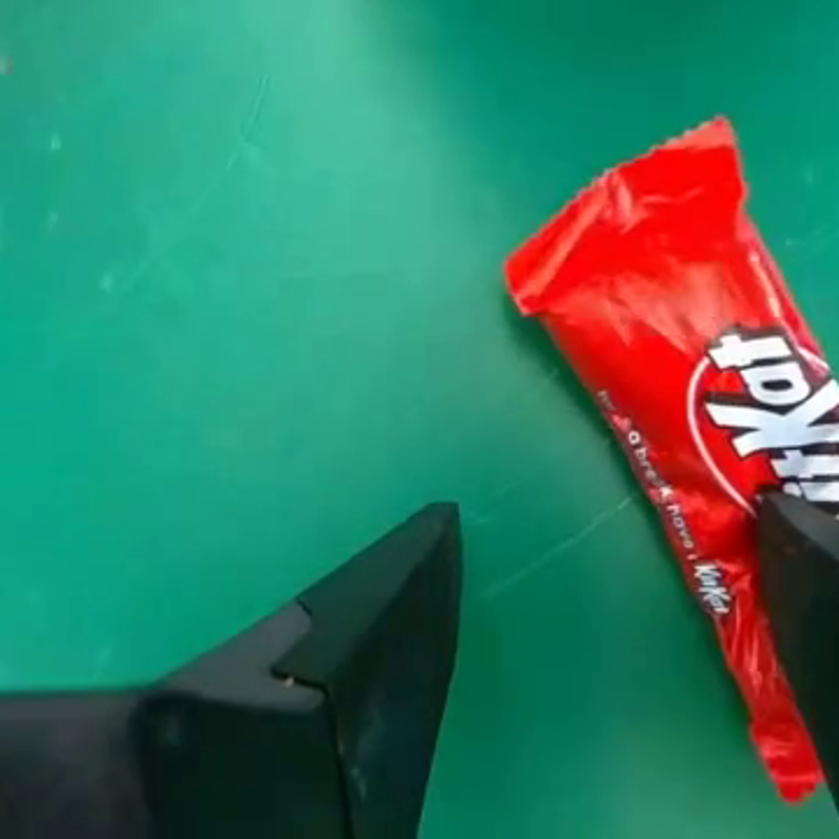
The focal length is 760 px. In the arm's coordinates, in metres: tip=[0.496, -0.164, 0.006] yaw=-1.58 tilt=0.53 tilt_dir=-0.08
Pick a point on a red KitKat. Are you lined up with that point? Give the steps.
Red KitKat: pixel (735, 443)
Spot straight below the gripper: (604, 545)
Gap right in the image ≈ 0.017 m
Gap up in the image ≈ 0.013 m
Image right, in the arm's axes = (cos(yaw), sin(yaw)) = (cos(-1.58), sin(-1.58)) = (-0.009, -1.000)
Image up, in the arm's axes = (-sin(yaw), cos(yaw)) = (1.000, -0.009)
Move = gap right × image right + gap up × image up = 0.017 × (-0.009, -1.000) + 0.013 × (1.000, -0.009) = (0.013, -0.017) m
Target = tip + move = (0.496, -0.164) + (0.013, -0.017) = (0.509, -0.181) m
Length of the move = √(0.013² + (-0.017)²) = 0.021 m
Lined up (within 0.02 m)? 0.021 ≥ 0.02, so no
